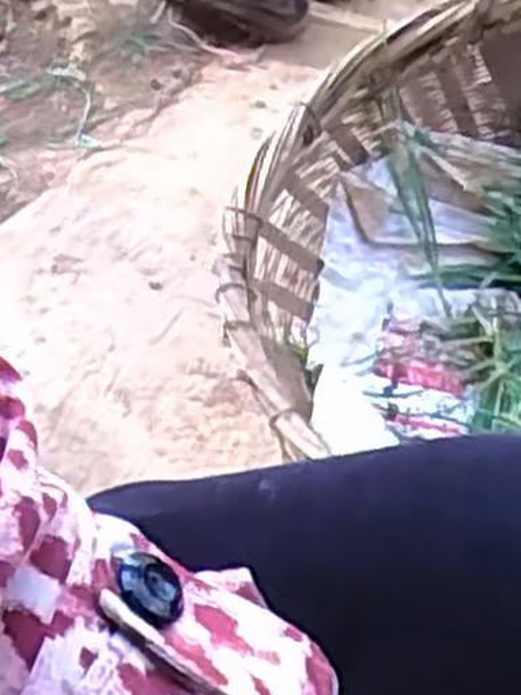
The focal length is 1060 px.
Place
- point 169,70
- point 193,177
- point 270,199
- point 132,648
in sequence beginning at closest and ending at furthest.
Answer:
point 132,648 → point 270,199 → point 193,177 → point 169,70

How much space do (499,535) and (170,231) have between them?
74.3 cm

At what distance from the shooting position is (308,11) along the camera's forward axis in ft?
4.158

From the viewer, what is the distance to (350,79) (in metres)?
0.875

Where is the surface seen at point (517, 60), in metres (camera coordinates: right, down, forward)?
(0.228, -0.255, 0.924)

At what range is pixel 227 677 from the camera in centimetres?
34.8

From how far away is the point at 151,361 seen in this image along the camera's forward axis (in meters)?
0.966

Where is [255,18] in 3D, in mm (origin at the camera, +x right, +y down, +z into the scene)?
(-6, -377, 1190)

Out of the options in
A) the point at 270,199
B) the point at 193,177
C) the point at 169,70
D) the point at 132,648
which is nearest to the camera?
the point at 132,648

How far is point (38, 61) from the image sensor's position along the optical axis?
4.013ft

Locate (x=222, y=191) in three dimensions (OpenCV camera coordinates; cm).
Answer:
(-3.9, -16.2, 108.3)

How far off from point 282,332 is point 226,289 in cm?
8.2

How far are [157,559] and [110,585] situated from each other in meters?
0.023

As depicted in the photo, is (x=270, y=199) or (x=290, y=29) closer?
(x=270, y=199)

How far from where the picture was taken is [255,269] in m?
0.836

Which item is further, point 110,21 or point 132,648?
point 110,21

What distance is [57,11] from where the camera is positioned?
1235 millimetres

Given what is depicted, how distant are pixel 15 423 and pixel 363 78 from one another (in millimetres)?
602

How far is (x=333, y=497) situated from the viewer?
1.330 ft

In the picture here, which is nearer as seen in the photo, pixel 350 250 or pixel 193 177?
pixel 350 250

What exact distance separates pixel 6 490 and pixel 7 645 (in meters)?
0.050

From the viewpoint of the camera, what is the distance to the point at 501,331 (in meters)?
0.898

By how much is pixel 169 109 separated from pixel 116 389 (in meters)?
0.390
